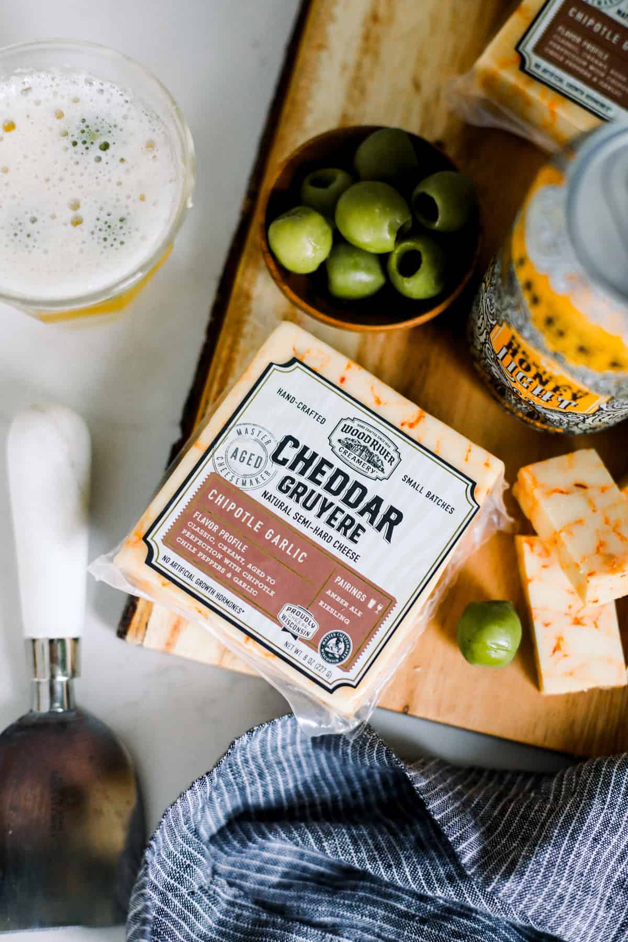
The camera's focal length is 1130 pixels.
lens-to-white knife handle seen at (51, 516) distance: 39.8 centimeters.
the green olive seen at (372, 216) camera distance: 35.0 centimeters.
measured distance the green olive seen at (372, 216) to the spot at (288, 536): 10.4 centimeters.
